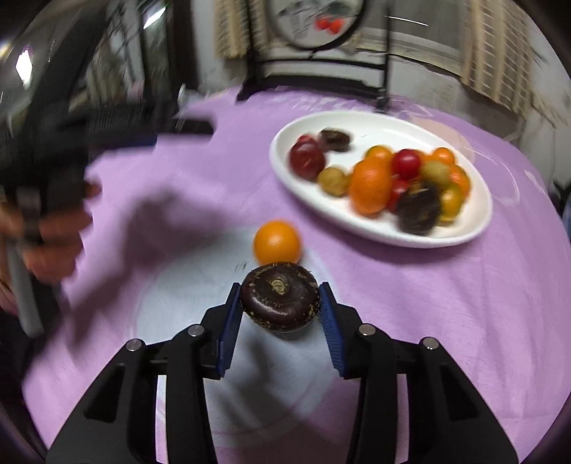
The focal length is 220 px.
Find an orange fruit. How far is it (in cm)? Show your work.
Position in the image: (277, 242)
Opposite edges: (253, 243), (301, 241)
Size in the image = √((301 − 253)² + (243 − 241)²) = 48 px
Actual size ≈ 3.3 cm
Depth = focal length × actual size / size in the image = 220 × 3.3 / 48 = 15.1 cm
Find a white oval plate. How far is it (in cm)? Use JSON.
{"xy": [464, 236], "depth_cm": 12.3}
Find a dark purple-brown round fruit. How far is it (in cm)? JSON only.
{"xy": [279, 294], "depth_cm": 10.7}
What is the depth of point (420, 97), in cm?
72.3
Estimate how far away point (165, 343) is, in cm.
7.1
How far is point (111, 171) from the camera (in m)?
0.302
